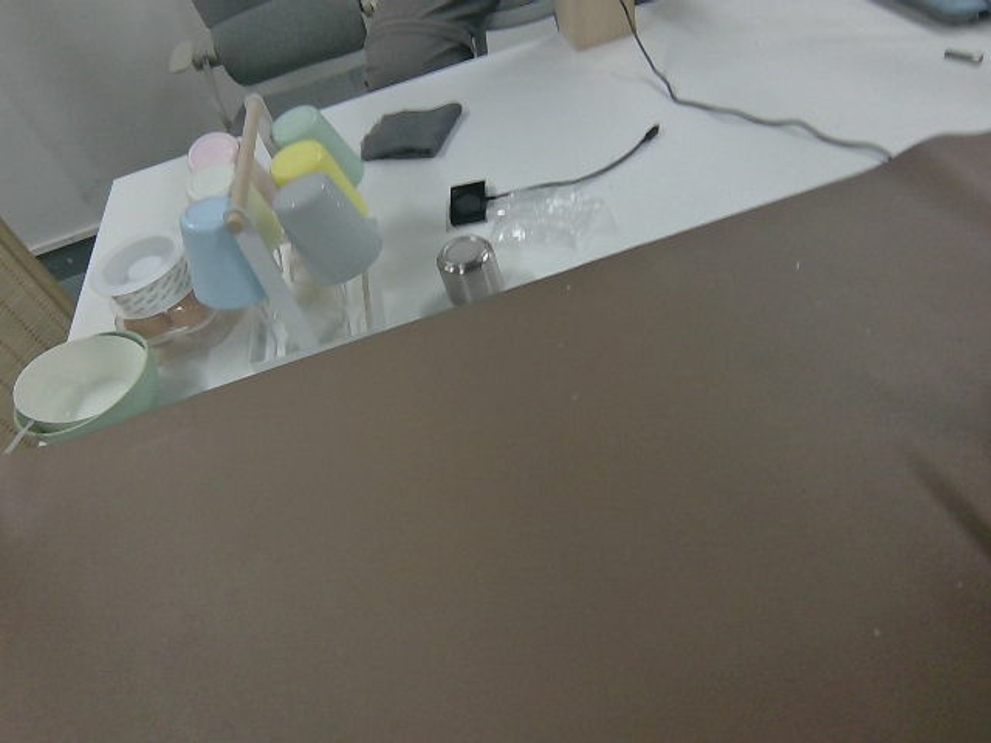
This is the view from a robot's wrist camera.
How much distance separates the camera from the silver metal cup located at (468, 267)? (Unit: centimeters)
62.2

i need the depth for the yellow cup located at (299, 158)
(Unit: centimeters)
61.3

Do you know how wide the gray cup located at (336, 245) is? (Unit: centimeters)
6.0

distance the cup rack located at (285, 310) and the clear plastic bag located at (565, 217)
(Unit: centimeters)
32.2

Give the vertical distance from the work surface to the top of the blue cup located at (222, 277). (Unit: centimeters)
18.1

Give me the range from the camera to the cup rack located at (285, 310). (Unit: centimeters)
60.3

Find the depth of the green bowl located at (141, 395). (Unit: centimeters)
60.8

